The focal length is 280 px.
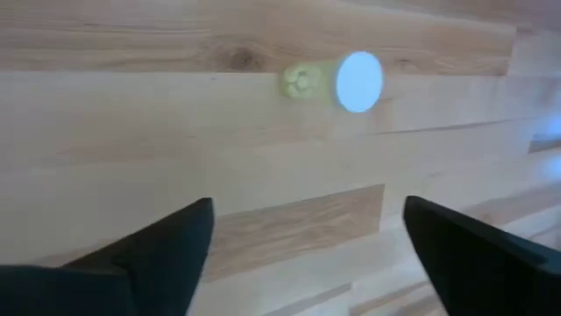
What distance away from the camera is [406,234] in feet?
0.887

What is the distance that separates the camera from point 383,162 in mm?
232

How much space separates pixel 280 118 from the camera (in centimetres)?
18.1

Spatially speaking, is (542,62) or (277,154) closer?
(277,154)

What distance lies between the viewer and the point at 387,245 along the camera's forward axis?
0.263 m

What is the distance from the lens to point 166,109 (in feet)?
0.495

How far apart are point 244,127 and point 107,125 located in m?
0.072

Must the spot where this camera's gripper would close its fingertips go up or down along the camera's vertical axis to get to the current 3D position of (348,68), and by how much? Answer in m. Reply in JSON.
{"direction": "up", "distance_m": 0.058}

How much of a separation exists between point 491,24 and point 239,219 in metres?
0.269

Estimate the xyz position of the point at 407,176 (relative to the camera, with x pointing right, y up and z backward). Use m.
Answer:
(0.109, -0.014, -0.249)

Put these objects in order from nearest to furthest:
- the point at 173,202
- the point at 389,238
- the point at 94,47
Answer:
the point at 94,47, the point at 173,202, the point at 389,238

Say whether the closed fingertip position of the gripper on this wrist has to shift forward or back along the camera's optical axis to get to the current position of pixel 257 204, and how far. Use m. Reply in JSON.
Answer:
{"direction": "forward", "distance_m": 0.081}

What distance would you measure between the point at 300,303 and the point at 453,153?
19.8cm

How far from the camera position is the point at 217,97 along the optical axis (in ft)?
0.528

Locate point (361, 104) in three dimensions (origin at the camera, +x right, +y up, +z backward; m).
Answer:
(0.035, 0.025, -0.127)

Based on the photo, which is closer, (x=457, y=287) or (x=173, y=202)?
(x=457, y=287)

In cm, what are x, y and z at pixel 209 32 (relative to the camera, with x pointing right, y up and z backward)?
(-3.9, 6.8, -15.0)

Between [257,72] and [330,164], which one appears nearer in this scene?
[257,72]

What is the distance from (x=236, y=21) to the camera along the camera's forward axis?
0.154 meters

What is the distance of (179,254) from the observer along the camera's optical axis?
0.257ft

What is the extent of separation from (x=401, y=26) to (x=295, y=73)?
0.304 feet

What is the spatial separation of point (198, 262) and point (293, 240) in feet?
0.419

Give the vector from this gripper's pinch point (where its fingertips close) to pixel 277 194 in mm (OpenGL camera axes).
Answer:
(-14, -4, -86)

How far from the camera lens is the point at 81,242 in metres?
0.149

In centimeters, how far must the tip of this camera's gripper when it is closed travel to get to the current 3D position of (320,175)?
9.9

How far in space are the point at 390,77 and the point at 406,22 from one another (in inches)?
1.58

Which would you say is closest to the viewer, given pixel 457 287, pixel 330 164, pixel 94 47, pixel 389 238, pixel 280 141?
pixel 457 287
